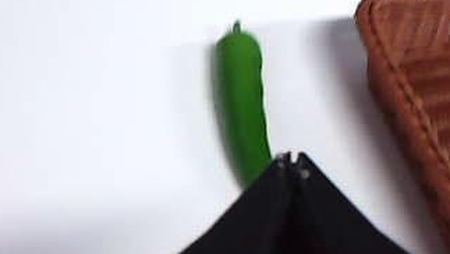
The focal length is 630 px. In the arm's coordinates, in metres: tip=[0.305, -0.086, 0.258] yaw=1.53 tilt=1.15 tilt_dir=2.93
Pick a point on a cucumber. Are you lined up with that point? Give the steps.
Cucumber: pixel (243, 103)
Spot straight below the gripper: below the picture
Gap right in the picture ≈ 0.041 m
Gap up in the picture ≈ 0.177 m
Picture right, in the arm's axes = (cos(yaw), sin(yaw)) = (cos(1.53), sin(1.53)) = (0.041, 0.999)
Picture up, in the arm's axes = (-sin(yaw), cos(yaw)) = (-0.999, 0.041)
Move = gap right × picture right + gap up × picture up = 0.041 × (0.041, 0.999) + 0.177 × (-0.999, 0.041) = (-0.175, 0.048) m
Target = tip + move = (0.305, -0.086) + (-0.175, 0.048) = (0.130, -0.038) m
Length of the move = √((-0.175)² + 0.048²) = 0.181 m
Lined up (within 0.02 m)? 0.181 ≥ 0.02, so no
